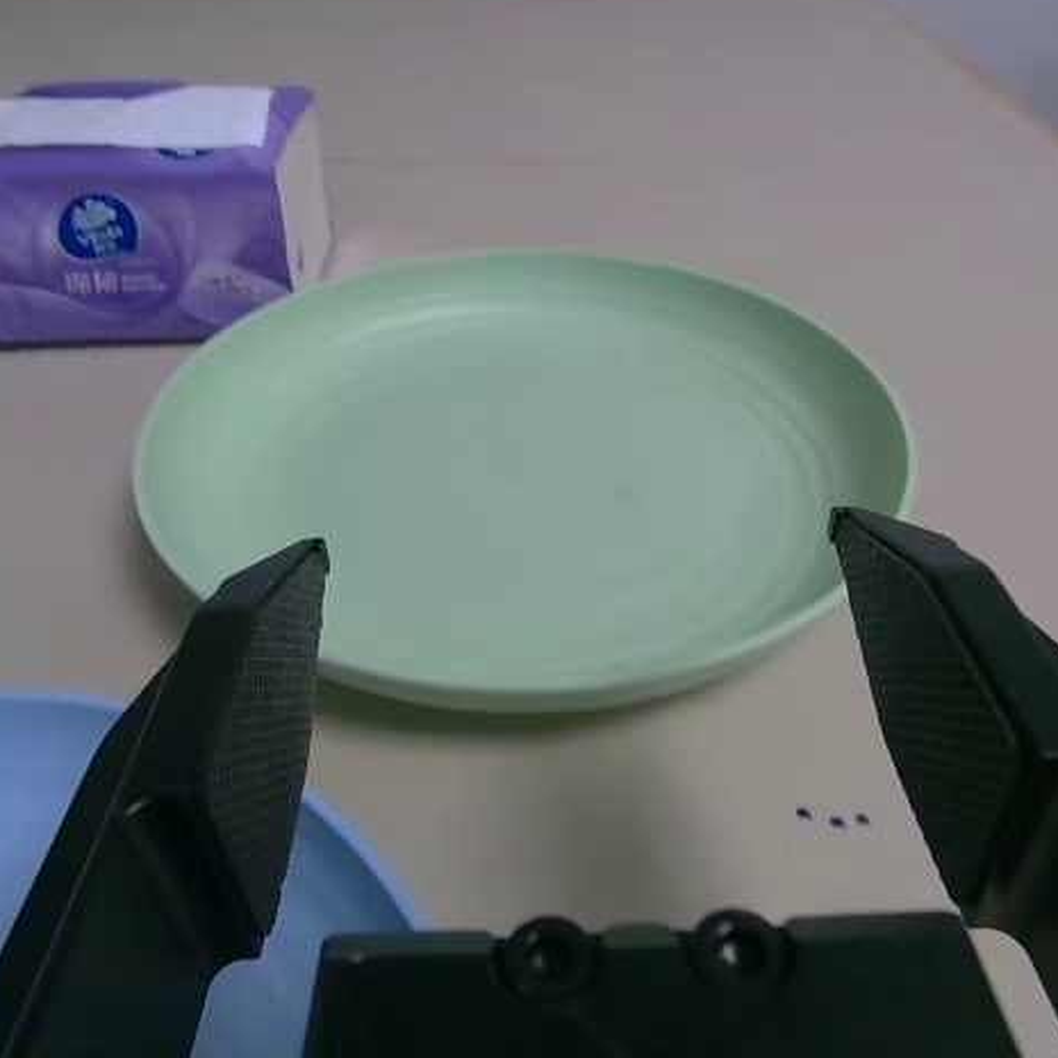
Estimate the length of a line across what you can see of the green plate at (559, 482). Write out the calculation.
Real span ≈ 19.5 cm
Edges: (135, 482), (913, 482)
Apparent span = 913 − 135 = 778 px
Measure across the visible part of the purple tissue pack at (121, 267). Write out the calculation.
Real span ≈ 6.9 cm
Edges: (102, 147), (133, 343)
Apparent span = √((133 − 102)² + (343 − 147)²) = 198 px
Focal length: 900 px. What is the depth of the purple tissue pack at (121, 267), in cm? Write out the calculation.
Depth = focal length × real span ÷ apparent span = 900 × 6.9 ÷ 198 = 31.4 cm
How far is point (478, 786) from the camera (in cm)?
19.6
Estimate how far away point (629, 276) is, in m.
0.31
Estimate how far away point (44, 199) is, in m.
0.28
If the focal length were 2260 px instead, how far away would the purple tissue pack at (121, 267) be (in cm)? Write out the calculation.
Depth = focal length × real span ÷ apparent span = 2260 × 6.9 ÷ 198 = 78.8 cm
